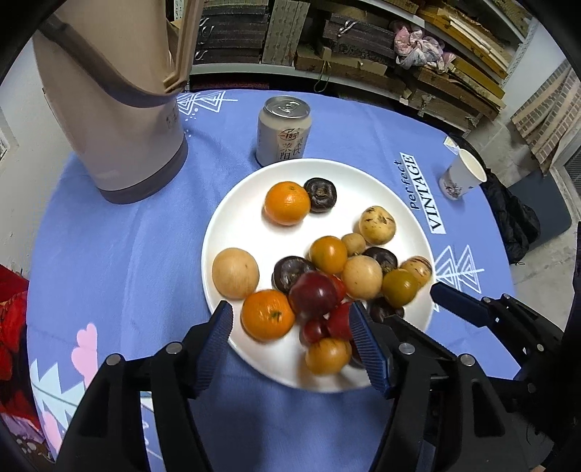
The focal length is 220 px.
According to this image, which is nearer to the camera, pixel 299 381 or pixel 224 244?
pixel 299 381

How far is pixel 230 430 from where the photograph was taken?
0.161 m

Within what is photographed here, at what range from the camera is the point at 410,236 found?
0.852 ft

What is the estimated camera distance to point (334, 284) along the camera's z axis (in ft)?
0.577

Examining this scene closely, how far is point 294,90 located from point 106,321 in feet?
4.208

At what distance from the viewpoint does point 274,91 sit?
0.375 metres

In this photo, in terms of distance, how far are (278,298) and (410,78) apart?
1362 millimetres

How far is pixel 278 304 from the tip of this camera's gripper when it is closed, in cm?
4.9

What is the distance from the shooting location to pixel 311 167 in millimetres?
266

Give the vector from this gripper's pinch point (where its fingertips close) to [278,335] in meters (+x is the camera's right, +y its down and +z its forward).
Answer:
(-0.011, 0.039, 0.047)

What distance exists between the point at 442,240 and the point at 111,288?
18.30 inches

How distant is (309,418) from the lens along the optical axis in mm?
178

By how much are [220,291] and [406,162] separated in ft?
1.243

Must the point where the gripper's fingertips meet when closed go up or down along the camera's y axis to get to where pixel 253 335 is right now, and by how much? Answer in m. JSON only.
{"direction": "down", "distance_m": 0.040}

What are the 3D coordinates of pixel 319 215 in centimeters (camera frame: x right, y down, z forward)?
(3.3, -3.8, 26.7)

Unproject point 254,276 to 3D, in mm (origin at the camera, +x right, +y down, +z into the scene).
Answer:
(-33, 26, 193)

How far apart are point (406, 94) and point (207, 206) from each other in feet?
4.319

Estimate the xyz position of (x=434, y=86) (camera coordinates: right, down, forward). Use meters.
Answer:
(0.753, -0.853, 0.767)

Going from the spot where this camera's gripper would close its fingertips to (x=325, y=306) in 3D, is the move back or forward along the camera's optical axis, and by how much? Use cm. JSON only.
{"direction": "forward", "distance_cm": 4.2}

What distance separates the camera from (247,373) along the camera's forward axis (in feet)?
0.622

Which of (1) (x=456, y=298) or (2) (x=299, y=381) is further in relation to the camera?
(2) (x=299, y=381)

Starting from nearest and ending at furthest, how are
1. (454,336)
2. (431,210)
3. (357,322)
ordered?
1. (357,322)
2. (454,336)
3. (431,210)

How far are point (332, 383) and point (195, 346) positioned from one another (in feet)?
0.477

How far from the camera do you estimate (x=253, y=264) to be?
0.647 ft

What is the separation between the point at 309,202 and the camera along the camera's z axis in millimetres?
236

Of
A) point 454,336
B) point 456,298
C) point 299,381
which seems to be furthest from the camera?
point 454,336

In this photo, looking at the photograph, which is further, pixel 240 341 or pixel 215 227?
pixel 215 227
